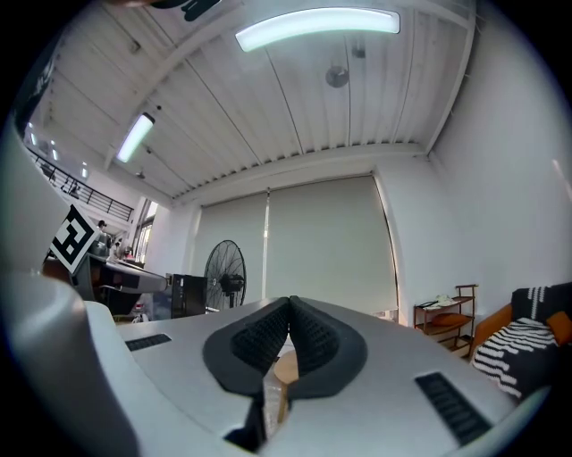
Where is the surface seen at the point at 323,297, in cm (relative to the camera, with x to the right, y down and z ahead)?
(47.6, 91.5, 166.7)

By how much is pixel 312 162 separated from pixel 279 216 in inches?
41.41

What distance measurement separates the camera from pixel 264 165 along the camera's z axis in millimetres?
2366

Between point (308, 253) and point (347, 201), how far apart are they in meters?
1.023

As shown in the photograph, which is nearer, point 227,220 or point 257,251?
point 257,251

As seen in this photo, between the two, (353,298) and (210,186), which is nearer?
(353,298)

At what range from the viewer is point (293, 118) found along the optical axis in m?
1.551

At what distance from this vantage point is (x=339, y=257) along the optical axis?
178.5cm

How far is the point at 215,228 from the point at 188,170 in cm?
139.1

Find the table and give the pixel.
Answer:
(280, 368)

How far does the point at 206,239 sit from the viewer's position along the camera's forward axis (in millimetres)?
2665

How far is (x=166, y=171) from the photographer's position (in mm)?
2253

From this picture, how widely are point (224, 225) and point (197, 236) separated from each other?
88.5cm

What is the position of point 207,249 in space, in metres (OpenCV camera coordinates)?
(-1.678, 0.422, 2.567)

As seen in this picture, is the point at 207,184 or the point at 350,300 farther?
the point at 207,184

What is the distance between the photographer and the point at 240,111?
4.619 ft

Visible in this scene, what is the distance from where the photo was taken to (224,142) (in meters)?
1.861

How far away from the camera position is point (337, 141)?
1894 millimetres
